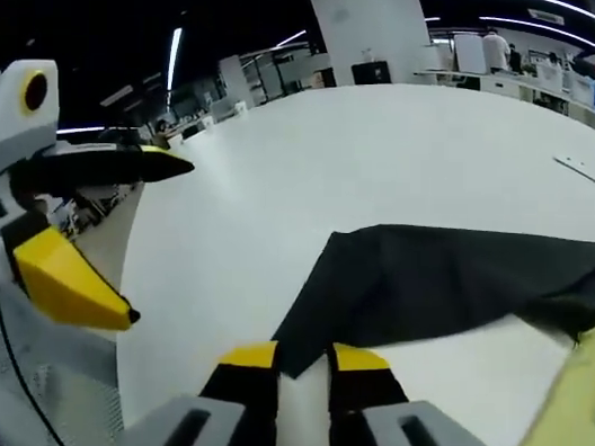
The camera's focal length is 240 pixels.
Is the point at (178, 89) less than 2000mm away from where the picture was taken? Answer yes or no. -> No.
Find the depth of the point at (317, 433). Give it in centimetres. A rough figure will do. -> 8cm.
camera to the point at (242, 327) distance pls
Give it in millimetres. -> 150mm.
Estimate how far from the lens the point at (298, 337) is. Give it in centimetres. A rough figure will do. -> 12cm.
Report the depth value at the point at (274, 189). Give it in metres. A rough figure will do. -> 0.30m.
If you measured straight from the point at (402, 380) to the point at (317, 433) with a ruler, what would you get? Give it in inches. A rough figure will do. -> 2in.
